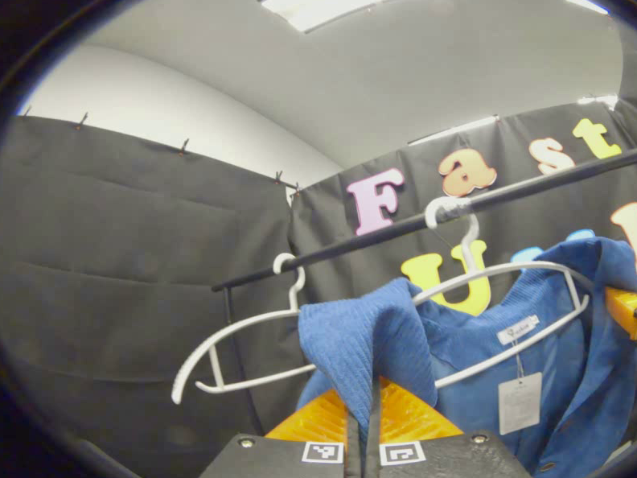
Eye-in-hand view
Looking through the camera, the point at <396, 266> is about ninety-six centimetres away.
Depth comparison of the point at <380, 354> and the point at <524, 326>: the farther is the point at <524, 326>.
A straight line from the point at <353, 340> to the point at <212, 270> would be ninety-nine centimetres long.
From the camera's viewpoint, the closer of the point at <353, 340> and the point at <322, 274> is the point at <353, 340>.
